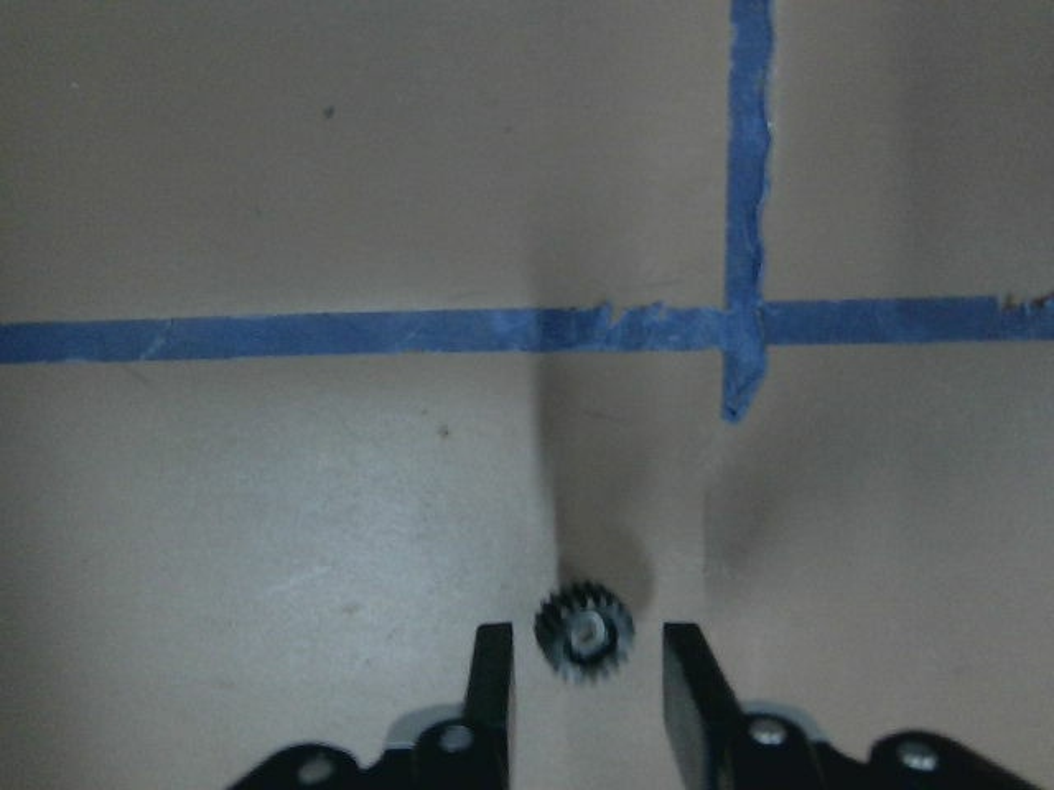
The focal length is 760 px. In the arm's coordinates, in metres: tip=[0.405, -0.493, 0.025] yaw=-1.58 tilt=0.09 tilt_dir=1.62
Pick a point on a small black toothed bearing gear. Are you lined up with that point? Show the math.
Small black toothed bearing gear: pixel (583, 626)
Spot straight below the gripper: (589, 633)
Error right in the image ≈ -0.001 m
Error up in the image ≈ 0.002 m
Image right, in the arm's axes = (cos(yaw), sin(yaw)) = (cos(-1.58), sin(-1.58)) = (-0.009, -1.000)
Image up, in the arm's axes = (-sin(yaw), cos(yaw)) = (1.000, -0.009)
Move = error right · image right + error up · image up = -0.001 · (-0.009, -1.000) + 0.002 · (1.000, -0.009) = (0.002, 0.001) m
New position = tip + move = (0.405, -0.493) + (0.002, 0.001) = (0.407, -0.492) m
Length of the move = √(0.002² + 0.001²) = 0.002 m
Lined up (within 0.02 m)? 0.002 < 0.02, so yes
